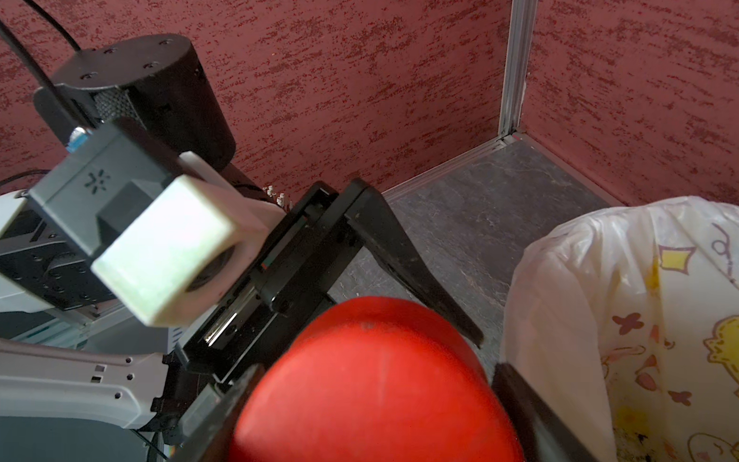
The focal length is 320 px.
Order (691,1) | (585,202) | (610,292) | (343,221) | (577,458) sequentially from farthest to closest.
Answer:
(585,202)
(691,1)
(610,292)
(343,221)
(577,458)

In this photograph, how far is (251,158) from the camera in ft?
1.927

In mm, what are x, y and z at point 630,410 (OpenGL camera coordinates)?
(271, -172, -339)

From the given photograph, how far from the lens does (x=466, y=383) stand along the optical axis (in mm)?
67

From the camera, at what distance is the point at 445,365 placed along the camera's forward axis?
2.65 inches

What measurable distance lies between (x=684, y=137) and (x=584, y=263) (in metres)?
0.410

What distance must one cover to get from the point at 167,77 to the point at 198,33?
0.401 m

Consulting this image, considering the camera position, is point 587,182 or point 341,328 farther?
point 587,182

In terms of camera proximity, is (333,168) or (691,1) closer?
(691,1)

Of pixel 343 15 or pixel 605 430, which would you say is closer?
pixel 605 430

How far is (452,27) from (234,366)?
0.627m

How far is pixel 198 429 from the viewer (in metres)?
0.074

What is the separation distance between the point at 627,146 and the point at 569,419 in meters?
0.522

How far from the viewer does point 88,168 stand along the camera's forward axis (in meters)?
0.086

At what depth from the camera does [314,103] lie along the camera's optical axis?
0.566m

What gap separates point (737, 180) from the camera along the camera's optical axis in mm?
417

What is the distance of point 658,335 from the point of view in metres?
0.255

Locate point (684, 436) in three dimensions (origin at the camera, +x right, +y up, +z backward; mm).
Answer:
(279, -169, -290)

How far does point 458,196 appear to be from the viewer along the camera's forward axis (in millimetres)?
669

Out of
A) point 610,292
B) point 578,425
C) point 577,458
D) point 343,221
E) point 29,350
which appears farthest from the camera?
point 29,350

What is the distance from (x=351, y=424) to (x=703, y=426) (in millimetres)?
371

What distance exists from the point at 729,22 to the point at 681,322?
36.3 centimetres

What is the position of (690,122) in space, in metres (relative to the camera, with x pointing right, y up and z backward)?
(0.456, 0.145, -0.434)
